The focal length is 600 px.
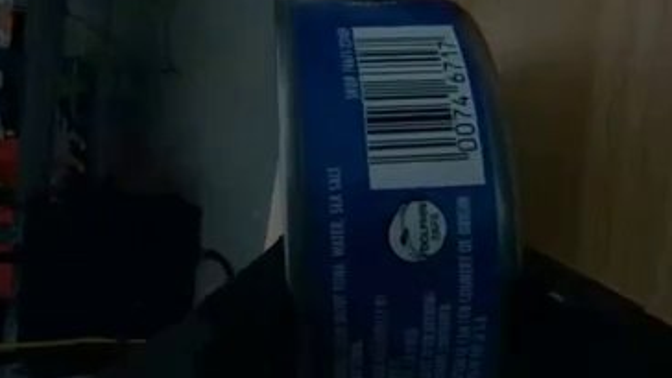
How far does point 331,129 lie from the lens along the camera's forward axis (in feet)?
0.28

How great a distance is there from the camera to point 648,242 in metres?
0.12

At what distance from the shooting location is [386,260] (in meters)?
0.08

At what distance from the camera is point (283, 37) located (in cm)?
9.1

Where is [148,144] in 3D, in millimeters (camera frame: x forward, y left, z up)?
(2205, 684, 164)

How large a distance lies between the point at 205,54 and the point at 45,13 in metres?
0.74

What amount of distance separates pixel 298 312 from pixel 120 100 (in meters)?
2.51

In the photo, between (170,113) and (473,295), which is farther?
(170,113)

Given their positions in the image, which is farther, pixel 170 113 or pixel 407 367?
pixel 170 113

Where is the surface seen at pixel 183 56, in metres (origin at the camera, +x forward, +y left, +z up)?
(2.015, 0.513, 0.449)

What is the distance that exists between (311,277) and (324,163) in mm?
16

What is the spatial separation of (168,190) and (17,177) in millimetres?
625

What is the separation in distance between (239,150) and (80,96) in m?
1.12

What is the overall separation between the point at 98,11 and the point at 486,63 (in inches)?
107.74

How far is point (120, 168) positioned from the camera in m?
2.37

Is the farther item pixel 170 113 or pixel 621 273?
pixel 170 113

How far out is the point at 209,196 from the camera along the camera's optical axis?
1.86 meters

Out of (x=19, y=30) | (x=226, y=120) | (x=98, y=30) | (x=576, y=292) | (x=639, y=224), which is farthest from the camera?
(x=98, y=30)

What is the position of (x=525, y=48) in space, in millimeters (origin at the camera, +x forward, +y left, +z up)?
(141, -46, 34)

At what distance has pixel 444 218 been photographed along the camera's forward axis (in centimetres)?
8.3

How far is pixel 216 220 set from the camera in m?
1.82

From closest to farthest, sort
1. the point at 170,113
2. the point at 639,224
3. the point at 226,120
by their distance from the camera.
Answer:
the point at 639,224 < the point at 226,120 < the point at 170,113

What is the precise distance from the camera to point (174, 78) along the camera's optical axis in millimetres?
2059
